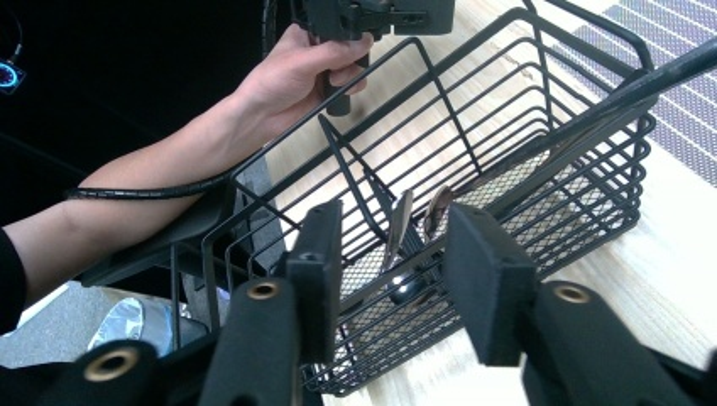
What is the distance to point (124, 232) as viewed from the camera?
37.7cm

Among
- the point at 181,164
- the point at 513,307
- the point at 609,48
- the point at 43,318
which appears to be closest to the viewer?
the point at 513,307

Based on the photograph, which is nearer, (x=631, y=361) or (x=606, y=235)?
(x=631, y=361)

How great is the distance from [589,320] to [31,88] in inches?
48.87

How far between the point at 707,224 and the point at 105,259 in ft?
1.795

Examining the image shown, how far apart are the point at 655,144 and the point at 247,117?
29.8 centimetres

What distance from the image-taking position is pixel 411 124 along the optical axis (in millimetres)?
339

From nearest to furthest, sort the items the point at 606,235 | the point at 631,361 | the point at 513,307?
the point at 631,361, the point at 513,307, the point at 606,235

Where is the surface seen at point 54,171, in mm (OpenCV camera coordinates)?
(-809, -83, 973)

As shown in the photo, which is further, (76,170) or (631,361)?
(76,170)

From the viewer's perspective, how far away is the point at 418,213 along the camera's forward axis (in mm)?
278

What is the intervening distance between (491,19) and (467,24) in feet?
0.076

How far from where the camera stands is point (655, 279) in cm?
20.0

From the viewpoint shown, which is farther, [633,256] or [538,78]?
[538,78]

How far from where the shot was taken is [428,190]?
0.960 ft

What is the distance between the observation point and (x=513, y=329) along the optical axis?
7.4cm

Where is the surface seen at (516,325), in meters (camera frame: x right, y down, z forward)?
(0.032, 0.025, 0.073)

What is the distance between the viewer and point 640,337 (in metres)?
0.193

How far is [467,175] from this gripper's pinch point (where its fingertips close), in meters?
0.184

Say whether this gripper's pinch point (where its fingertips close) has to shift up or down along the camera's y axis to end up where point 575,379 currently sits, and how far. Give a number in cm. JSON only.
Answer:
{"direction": "down", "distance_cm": 1.8}

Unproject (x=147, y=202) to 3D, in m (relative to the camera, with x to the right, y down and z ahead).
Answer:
(-0.207, -0.001, 0.361)

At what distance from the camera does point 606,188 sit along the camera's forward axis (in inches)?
7.91

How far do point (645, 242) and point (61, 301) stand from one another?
224.8cm

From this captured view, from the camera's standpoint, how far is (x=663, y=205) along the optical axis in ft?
0.701

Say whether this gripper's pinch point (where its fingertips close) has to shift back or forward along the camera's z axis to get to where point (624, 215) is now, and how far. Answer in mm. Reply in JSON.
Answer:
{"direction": "forward", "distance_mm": 81}

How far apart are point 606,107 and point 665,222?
0.130m

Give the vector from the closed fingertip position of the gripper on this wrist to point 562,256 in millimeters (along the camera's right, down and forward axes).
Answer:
(115, 26, 109)
